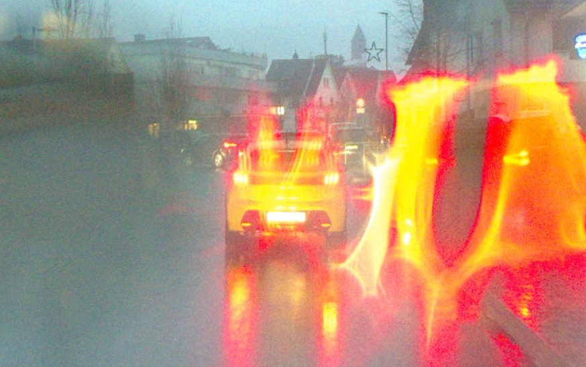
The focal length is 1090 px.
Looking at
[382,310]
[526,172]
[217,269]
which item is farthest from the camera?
[526,172]

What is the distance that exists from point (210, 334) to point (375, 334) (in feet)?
4.19

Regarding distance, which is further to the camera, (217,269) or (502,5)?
(502,5)

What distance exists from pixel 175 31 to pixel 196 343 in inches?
2226

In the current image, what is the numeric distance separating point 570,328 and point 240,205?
675 centimetres

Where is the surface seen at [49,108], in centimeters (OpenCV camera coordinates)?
(-1292, -379, 5769)

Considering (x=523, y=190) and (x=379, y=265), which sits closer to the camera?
(x=379, y=265)

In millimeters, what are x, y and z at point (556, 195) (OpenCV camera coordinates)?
(4479, 190, 18552)

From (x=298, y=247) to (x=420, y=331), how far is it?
604 centimetres

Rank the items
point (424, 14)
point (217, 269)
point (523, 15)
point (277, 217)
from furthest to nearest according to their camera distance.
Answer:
1. point (523, 15)
2. point (424, 14)
3. point (277, 217)
4. point (217, 269)

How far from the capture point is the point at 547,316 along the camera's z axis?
29.9 feet

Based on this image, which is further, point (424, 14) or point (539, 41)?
point (539, 41)

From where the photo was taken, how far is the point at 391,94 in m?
77.2

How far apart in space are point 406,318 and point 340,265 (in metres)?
5.50

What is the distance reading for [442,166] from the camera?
1718 cm

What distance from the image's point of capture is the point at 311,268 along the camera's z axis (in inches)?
579

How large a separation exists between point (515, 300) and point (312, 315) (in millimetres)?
4915

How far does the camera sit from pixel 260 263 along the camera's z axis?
1455cm

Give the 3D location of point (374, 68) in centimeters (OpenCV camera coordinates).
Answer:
(578, -776, 7718)

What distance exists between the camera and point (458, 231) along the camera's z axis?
16908 millimetres

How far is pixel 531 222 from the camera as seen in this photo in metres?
17.5

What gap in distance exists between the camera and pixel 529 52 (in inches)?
1369

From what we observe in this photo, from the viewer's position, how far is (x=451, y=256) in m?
13.9
